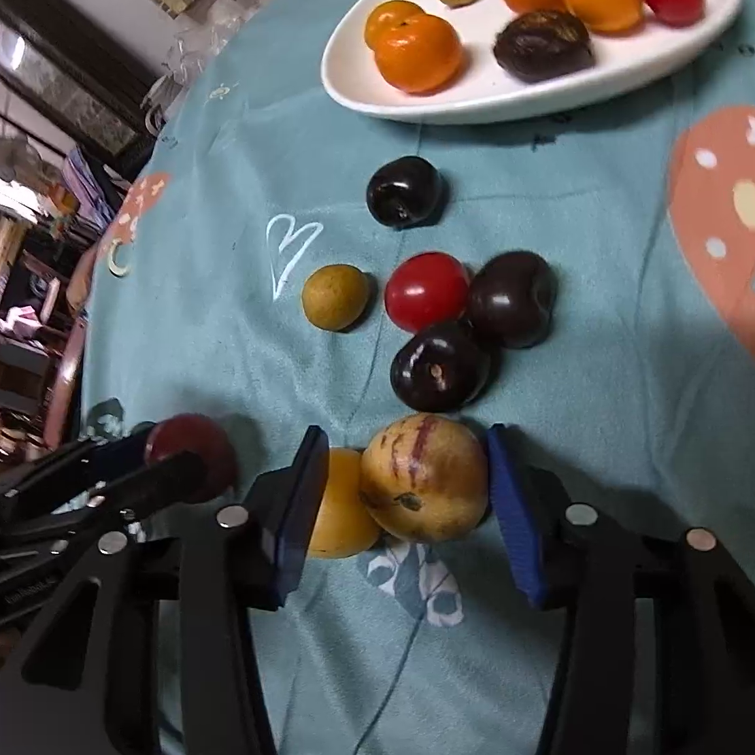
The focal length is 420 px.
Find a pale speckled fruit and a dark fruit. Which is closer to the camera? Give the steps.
Pale speckled fruit: at (335, 296), depth ≈ 16.0 cm
Dark fruit: at (513, 293), depth ≈ 12.1 cm
Depths: 12.1 < 16.0
Answer: dark fruit
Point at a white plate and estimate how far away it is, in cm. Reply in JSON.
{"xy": [539, 99], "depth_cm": 12.7}
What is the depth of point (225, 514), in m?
0.074
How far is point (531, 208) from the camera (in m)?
0.146
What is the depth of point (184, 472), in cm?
14.1
